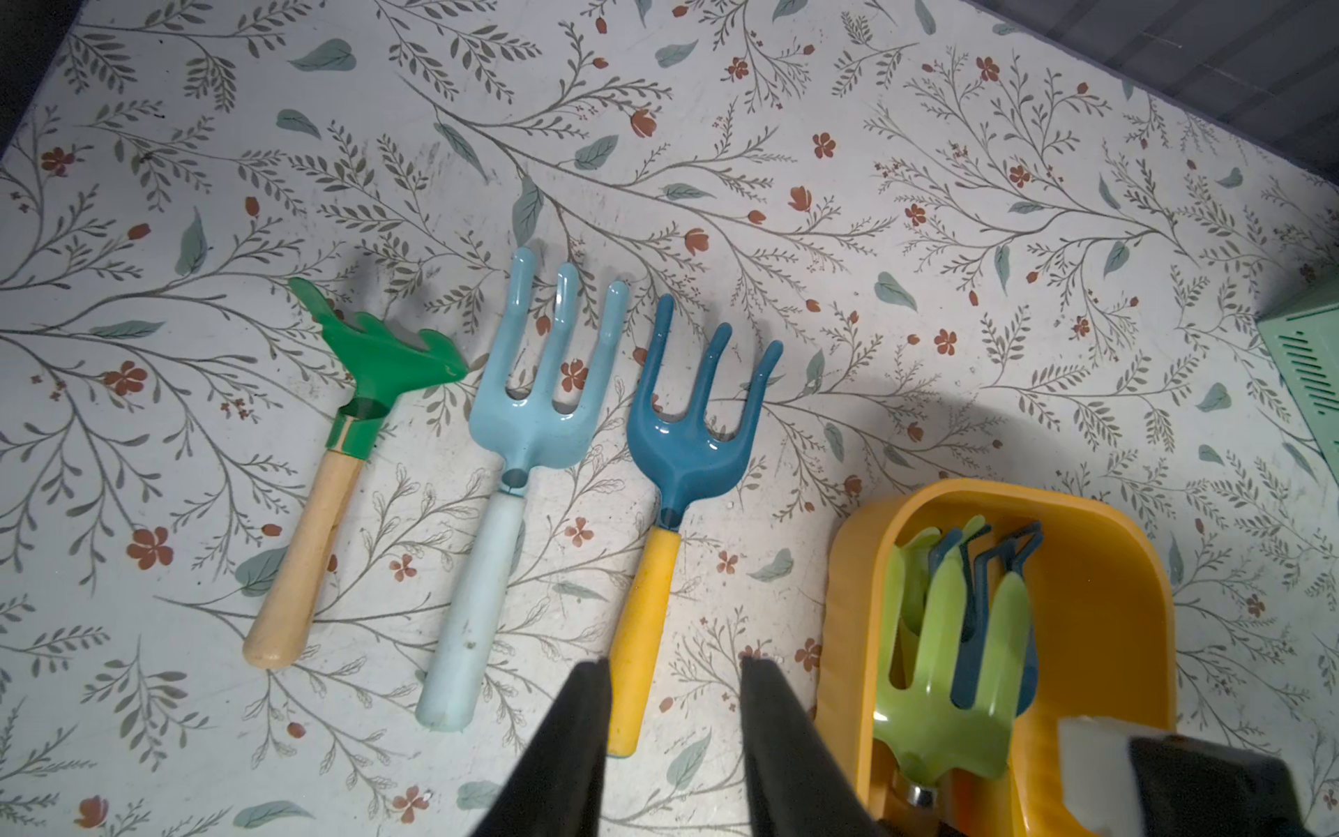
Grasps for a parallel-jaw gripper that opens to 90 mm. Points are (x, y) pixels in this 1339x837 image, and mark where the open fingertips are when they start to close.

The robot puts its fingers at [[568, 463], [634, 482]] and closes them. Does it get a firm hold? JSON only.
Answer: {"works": false, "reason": "finger_hits_object"}

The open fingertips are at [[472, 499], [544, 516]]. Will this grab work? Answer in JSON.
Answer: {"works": true}

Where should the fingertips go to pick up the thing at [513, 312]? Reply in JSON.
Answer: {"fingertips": [[448, 456], [577, 497]]}

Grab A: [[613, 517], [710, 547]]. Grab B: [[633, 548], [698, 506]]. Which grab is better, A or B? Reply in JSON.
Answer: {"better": "A", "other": "slips"}

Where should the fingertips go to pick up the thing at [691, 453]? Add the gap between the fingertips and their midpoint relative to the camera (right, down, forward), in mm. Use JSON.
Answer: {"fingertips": [[629, 518], [702, 535]], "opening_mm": 41, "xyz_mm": [-1, 55, 252]}

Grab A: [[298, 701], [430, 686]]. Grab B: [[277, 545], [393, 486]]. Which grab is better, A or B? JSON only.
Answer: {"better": "B", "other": "misses"}

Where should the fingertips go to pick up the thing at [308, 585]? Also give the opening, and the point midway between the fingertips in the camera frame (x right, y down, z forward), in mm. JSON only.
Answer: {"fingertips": [[303, 465], [400, 469]], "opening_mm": 43, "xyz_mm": [-154, 22, 229]}

